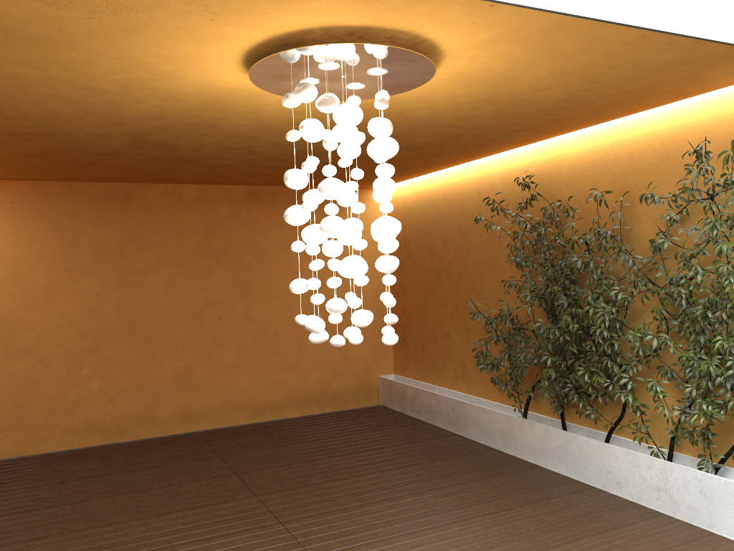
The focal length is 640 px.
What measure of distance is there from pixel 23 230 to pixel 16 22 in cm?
481

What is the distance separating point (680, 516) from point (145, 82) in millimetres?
4591

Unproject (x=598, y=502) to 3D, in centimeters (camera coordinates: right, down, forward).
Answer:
(179, 176, 492)

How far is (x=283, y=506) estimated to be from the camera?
511cm

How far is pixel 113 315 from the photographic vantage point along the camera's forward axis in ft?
24.1

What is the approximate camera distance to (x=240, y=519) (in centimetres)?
486

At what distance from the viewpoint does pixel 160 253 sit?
298 inches

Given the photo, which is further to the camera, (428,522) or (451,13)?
(428,522)

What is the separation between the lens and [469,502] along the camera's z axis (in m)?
5.02

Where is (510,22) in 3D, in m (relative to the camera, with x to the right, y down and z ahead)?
(0.67, -1.17, 2.95)

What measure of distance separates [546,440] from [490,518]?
1.33m

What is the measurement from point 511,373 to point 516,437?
0.76 m

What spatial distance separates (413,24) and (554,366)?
13.1 ft

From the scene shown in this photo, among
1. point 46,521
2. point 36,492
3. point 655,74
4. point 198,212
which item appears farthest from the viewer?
point 198,212

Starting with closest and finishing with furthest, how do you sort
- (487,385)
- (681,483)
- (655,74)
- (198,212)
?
(655,74), (681,483), (487,385), (198,212)

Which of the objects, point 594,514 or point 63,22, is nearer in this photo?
point 63,22

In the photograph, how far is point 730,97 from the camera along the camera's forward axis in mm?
4340

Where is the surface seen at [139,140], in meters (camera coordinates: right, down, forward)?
(-1.84, -1.09, 5.15)

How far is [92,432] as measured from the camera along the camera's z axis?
723 centimetres

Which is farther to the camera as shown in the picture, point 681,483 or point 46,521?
point 46,521

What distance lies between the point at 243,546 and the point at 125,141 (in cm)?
326

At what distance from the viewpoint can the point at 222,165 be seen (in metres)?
6.48

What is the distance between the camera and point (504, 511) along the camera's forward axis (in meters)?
4.81
